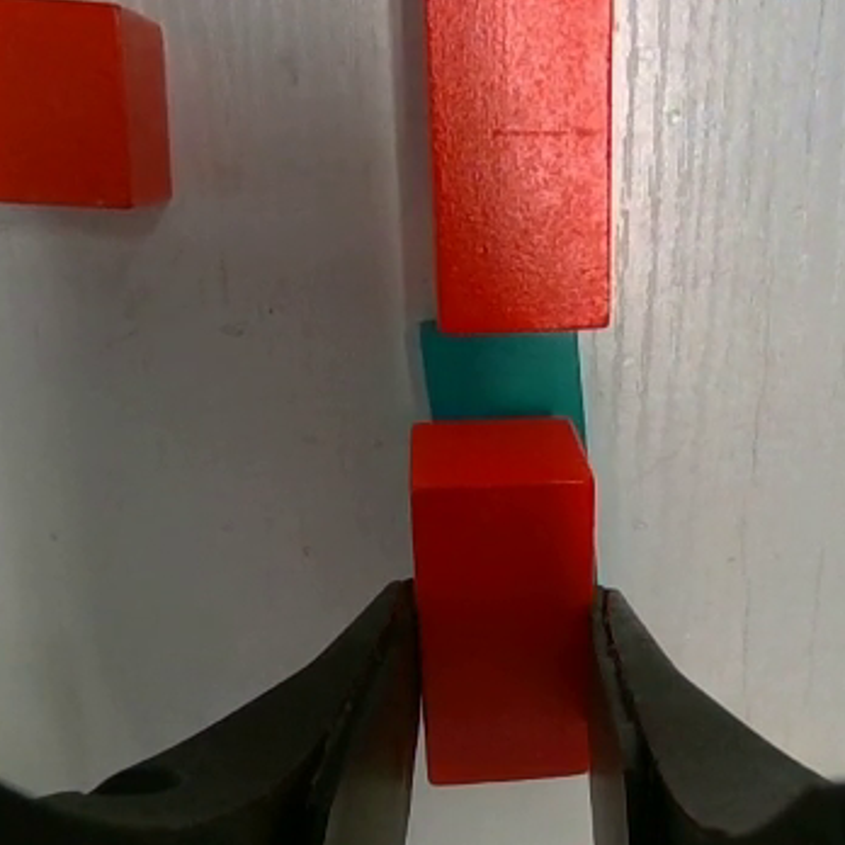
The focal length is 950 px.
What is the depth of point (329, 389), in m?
0.162
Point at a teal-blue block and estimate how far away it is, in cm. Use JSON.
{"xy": [481, 377], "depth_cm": 15.6}
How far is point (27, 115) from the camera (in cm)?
12.0
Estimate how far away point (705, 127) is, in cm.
15.5
